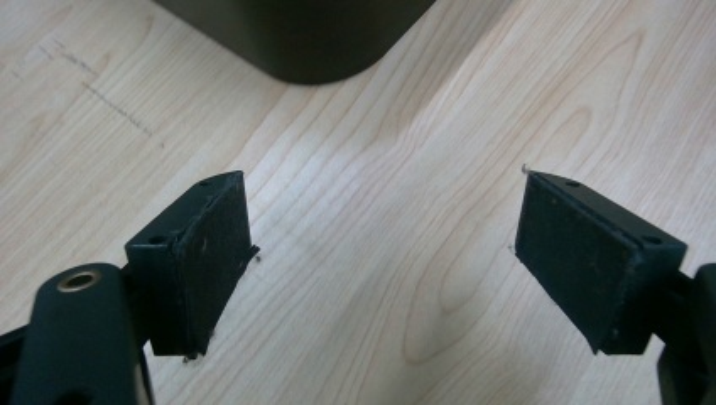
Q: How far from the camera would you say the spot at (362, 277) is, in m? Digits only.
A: 0.141
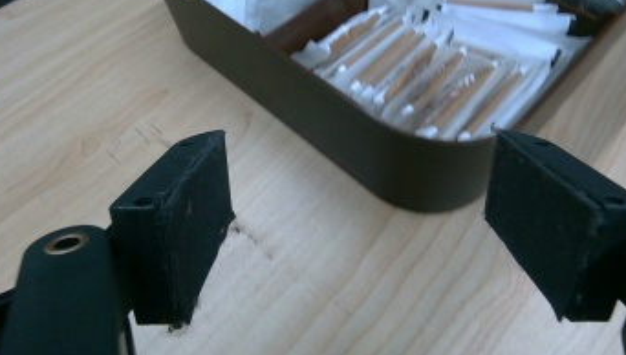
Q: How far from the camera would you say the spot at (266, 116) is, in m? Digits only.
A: 0.244
